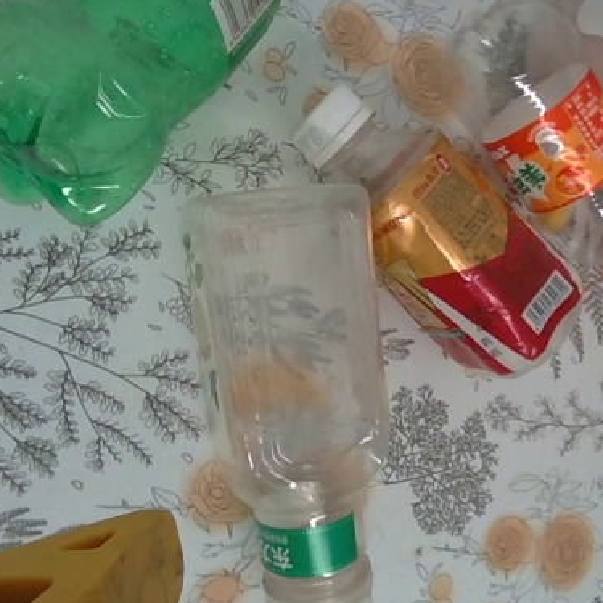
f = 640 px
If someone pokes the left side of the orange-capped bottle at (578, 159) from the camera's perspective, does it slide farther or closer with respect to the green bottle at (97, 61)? Farther.
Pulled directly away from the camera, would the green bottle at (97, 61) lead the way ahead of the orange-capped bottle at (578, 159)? No.
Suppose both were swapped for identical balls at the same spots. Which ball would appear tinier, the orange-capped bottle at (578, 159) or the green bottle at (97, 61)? The orange-capped bottle.
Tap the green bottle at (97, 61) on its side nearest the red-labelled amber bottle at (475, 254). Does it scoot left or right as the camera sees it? Left.
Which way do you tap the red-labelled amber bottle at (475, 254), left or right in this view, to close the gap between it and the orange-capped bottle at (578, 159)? Right.
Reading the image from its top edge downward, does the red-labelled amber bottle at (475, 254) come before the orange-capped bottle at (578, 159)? No.
